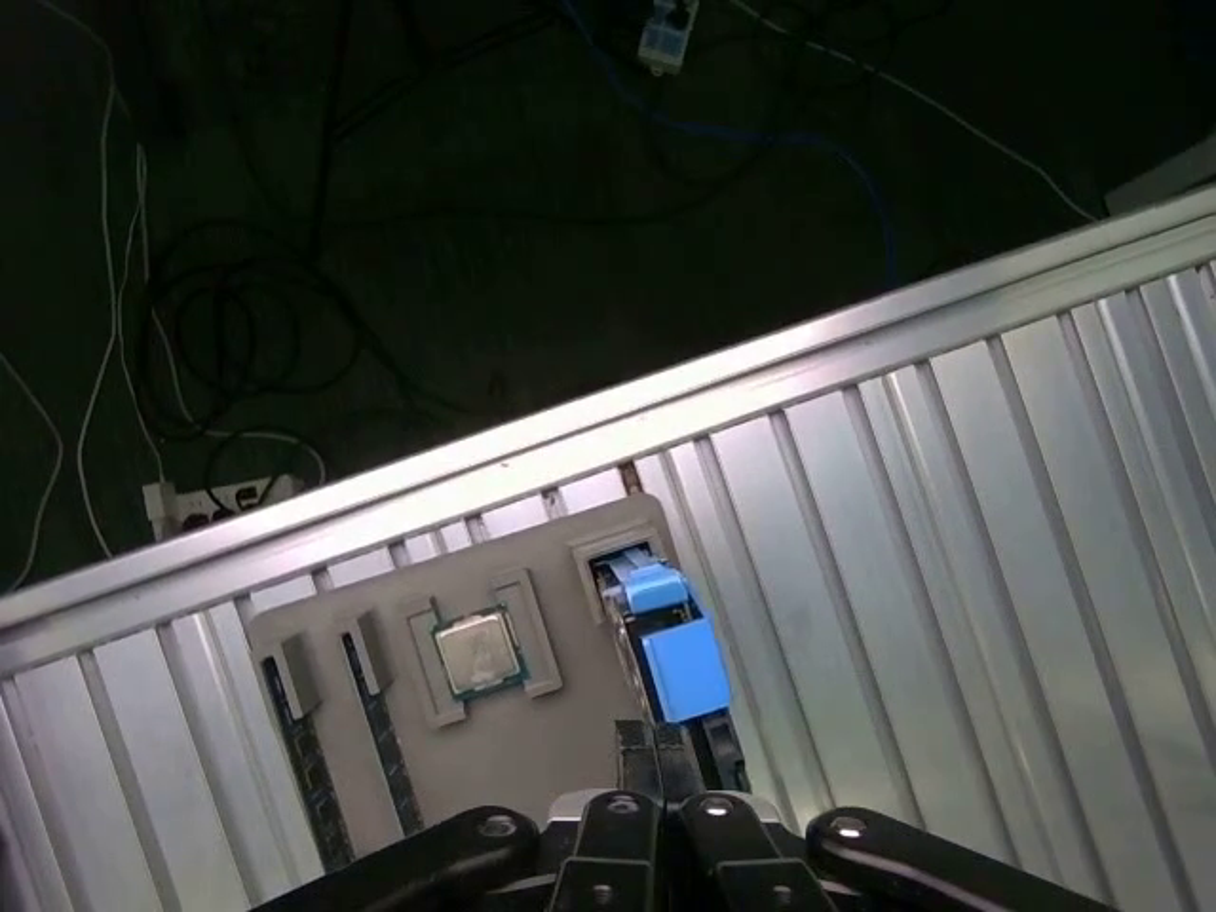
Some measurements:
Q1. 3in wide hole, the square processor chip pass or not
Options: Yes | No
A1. Yes

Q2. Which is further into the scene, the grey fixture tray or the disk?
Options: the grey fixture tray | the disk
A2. the grey fixture tray

